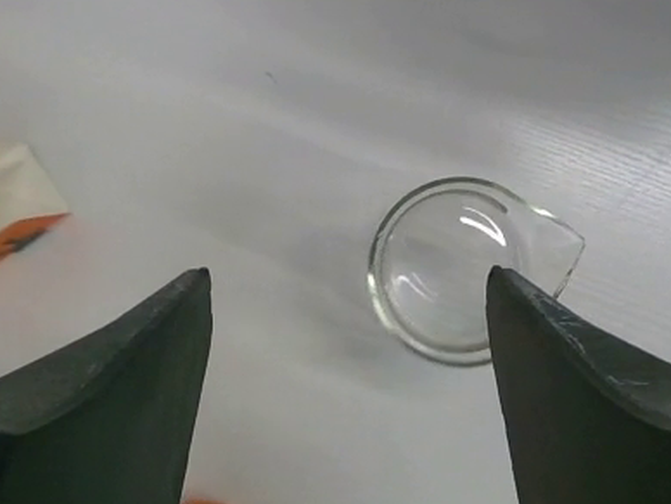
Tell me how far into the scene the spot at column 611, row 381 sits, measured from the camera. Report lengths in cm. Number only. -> 8.5
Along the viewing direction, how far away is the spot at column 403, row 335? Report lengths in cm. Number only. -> 39.1
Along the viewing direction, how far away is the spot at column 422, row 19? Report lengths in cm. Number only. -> 39.6
